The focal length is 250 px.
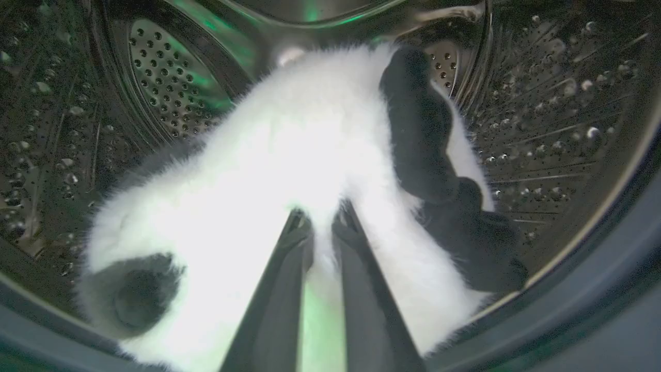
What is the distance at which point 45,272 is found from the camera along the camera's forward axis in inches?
5.34

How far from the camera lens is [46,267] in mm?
137

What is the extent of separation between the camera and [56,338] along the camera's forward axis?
0.129 m
